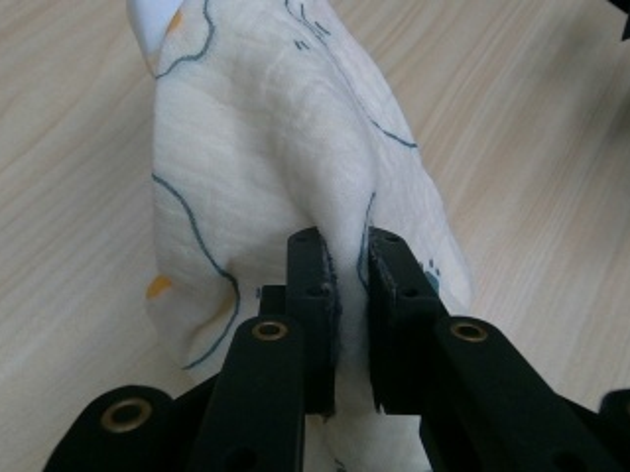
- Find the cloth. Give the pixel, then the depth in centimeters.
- (x=282, y=138), 9.1 centimetres
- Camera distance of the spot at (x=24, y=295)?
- 15.8 centimetres
